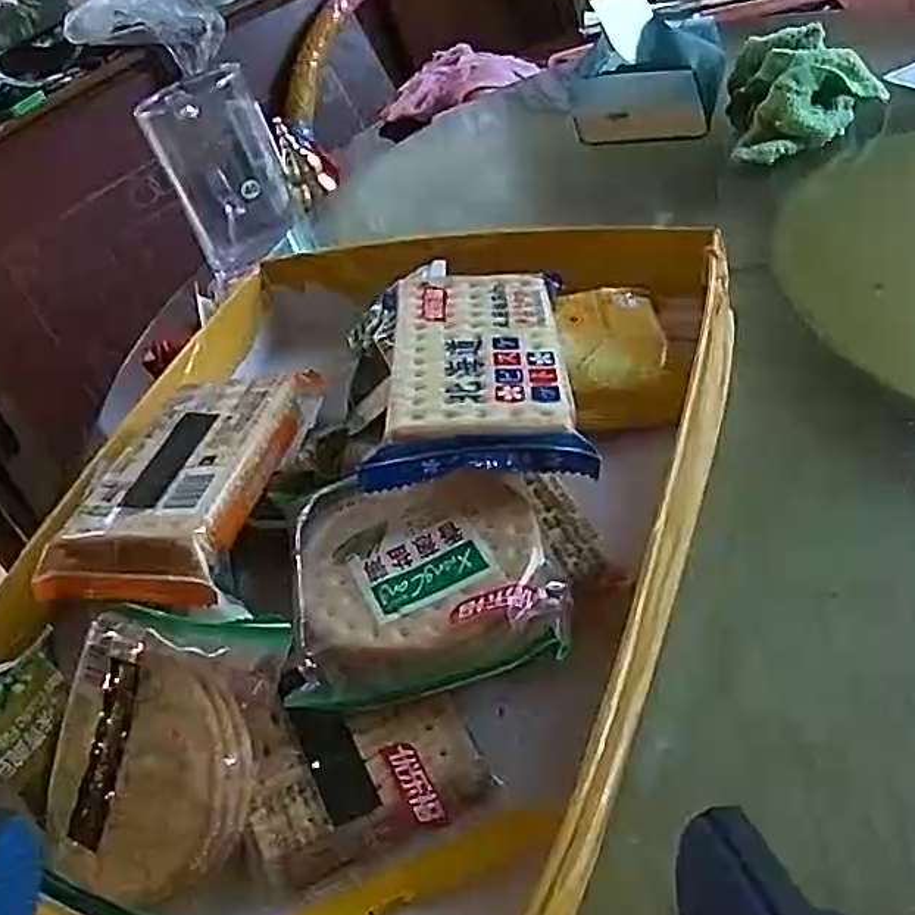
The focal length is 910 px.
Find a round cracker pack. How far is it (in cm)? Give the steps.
Position in the image: (439, 583)
Edges: (299, 603), (563, 570)
Size in pixels = sqrt((563 - 299)**2 + (603 - 570)**2) = 266 px
Real size ~ 7.5 cm
Distance = focal length * real size / size in pixels = 910 * 7.5 / 266 = 25.7 cm
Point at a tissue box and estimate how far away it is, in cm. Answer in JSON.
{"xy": [659, 91], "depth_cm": 46.2}
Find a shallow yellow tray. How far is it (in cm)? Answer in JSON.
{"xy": [586, 258], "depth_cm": 34.9}
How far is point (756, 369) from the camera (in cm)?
36.1
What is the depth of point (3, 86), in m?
1.15
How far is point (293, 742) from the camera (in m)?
0.25
